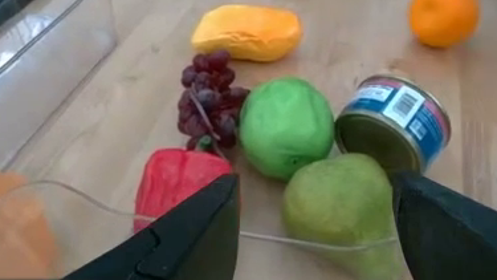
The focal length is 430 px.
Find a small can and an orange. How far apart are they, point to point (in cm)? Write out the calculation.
Small can: pixel (394, 126), depth ≈ 30.6 cm
Orange: pixel (444, 5), depth ≈ 45.4 cm
Gap in the image plane ≈ 15.5 cm
Depth gap = 45.4 − 30.6 = 14.8 cm
Total distance = √(gap in the image plane² + depth gap²) = √(15.5² + 14.8²) = 21.4 cm
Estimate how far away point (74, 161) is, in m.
0.377
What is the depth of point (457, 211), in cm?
7.9
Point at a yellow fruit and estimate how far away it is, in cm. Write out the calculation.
Position in the image: (249, 31)
Opposite edges: (198, 26), (299, 38)
Span in the image = √((299 − 198)² + (38 − 26)²) = 102 px
Actual span ≈ 10.7 cm
Depth = focal length × actual span ÷ span in the image = 430 × 10.7 ÷ 102 = 45.1 cm
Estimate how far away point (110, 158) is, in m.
0.379
